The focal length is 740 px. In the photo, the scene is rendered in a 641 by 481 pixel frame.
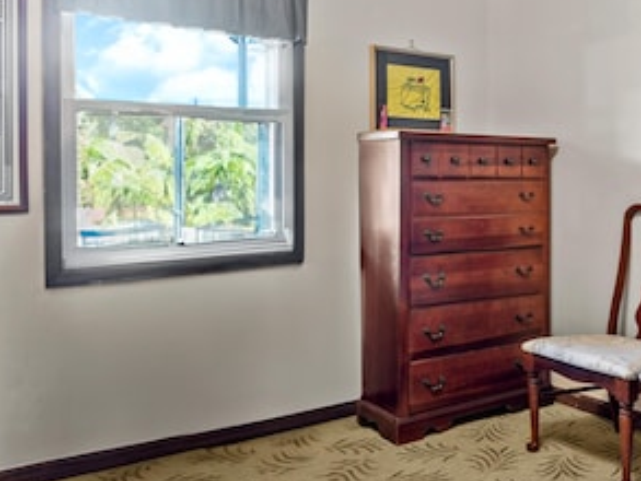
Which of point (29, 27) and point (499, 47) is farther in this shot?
point (499, 47)

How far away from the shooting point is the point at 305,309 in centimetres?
369

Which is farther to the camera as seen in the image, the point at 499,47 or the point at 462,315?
the point at 499,47

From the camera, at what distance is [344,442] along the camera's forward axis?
3.40 meters

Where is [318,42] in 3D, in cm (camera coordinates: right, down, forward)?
(0, -96, 370)

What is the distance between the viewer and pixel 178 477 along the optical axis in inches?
119

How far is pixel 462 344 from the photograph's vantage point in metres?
3.52

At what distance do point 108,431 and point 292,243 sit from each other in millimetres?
1187

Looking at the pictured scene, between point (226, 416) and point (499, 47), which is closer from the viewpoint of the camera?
point (226, 416)

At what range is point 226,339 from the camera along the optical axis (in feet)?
11.4

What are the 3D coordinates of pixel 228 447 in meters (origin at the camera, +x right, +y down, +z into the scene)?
(-0.41, 0.95, 3.40)

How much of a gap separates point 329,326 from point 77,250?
4.11 ft

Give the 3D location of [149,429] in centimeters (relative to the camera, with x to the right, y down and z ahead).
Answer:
(-74, 84, 330)

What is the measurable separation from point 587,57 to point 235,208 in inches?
75.4

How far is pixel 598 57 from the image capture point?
11.9 ft

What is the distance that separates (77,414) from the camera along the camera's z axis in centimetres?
314

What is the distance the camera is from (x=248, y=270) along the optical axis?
3.52m

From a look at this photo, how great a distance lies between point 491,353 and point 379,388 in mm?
587

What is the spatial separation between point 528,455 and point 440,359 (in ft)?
2.02

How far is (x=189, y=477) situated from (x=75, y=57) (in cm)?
178

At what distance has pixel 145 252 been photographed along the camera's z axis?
11.0ft
